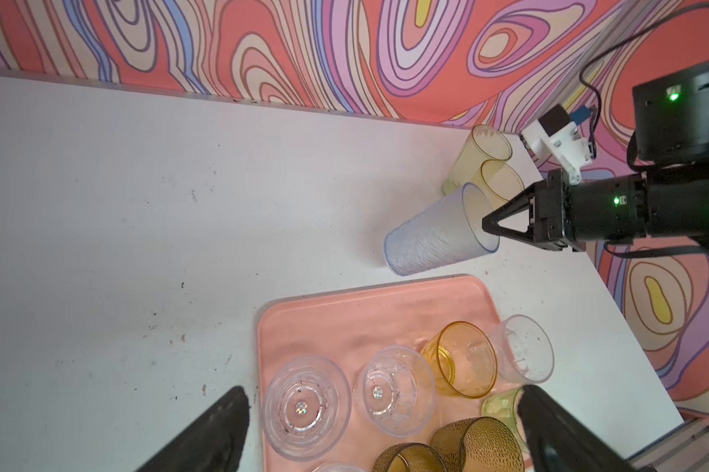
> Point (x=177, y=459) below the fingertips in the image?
Yes.
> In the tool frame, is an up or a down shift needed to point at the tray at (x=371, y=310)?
Down.
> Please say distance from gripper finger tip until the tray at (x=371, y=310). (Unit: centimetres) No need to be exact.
About 33 cm.
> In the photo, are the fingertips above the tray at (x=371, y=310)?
No.
